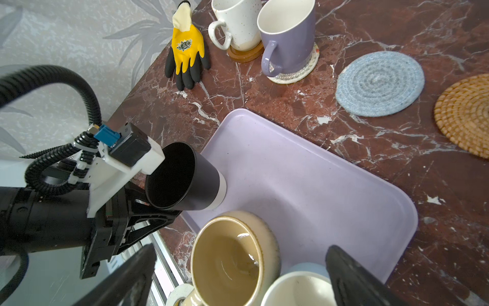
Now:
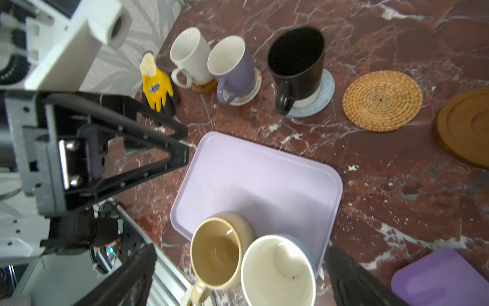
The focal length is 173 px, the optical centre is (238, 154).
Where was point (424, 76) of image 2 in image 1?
out of view
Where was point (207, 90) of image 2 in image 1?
[245, 58]
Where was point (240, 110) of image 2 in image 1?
[282, 89]
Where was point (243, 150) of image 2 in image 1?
[277, 139]
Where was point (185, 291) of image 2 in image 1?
[175, 286]
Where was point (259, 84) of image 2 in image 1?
[314, 61]
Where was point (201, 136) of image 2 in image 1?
[227, 112]
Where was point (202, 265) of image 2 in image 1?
[203, 273]
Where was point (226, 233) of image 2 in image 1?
[238, 235]
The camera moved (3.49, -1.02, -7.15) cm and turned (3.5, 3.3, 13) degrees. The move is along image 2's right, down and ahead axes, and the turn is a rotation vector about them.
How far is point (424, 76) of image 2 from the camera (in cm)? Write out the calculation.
Match in image 1: out of view, so can't triangulate
Estimated depth ~ 27.8 cm
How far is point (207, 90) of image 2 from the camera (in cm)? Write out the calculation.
Match in image 1: (245, 58)
Lens distortion: small, but non-square pixels can throw off triangulation
Estimated depth ~ 46.7 cm
